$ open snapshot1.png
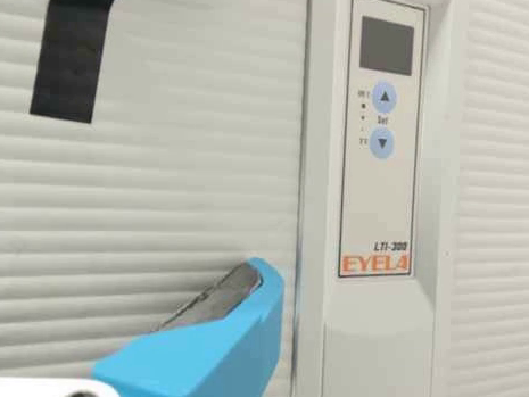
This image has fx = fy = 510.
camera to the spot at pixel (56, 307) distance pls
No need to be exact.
In camera coordinates, the spot at pixel (56, 307) has a depth of 11 centimetres.
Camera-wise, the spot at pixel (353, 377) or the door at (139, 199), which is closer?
Between the spot at pixel (353, 377) and the door at (139, 199), the one closer to the camera is the door at (139, 199).
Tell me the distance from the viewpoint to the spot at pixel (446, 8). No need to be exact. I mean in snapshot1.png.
The range from the camera to the spot at pixel (446, 8) is 16 centimetres.
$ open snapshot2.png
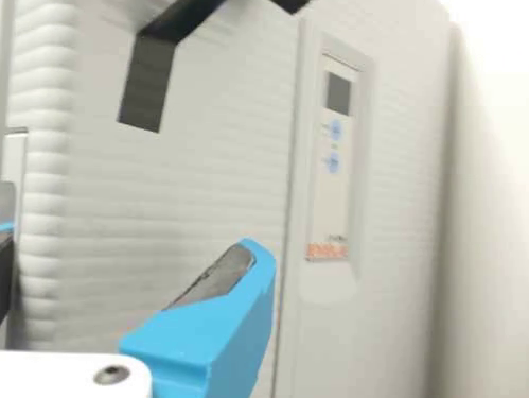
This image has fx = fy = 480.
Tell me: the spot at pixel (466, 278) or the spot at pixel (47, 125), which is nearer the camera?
Comparing how far the spot at pixel (466, 278) and the spot at pixel (47, 125) are from the camera, the nearer is the spot at pixel (47, 125).
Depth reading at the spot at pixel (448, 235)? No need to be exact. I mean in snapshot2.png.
In camera coordinates, the spot at pixel (448, 235) has a depth of 32 centimetres.
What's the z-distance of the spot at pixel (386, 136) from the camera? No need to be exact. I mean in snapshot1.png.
The camera sees the spot at pixel (386, 136) at a depth of 16 centimetres.
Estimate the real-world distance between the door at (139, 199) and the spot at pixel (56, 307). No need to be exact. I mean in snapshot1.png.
Straight-line distance, the door at (139, 199) to the spot at pixel (56, 307): 3 centimetres.
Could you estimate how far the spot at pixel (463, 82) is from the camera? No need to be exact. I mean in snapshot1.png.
From the lens, the spot at pixel (463, 82) is about 16 centimetres away.
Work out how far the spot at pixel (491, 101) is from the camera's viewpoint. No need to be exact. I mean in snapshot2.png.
From the lens, the spot at pixel (491, 101) is about 31 centimetres away.
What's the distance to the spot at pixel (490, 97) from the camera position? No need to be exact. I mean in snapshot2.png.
The camera is separated from the spot at pixel (490, 97) by 31 centimetres.
